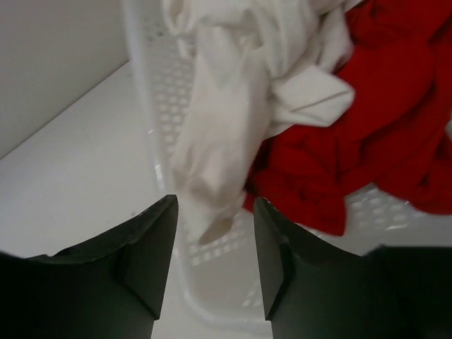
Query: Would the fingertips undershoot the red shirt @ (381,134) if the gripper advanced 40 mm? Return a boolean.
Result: true
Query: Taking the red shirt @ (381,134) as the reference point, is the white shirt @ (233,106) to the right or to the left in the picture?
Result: left
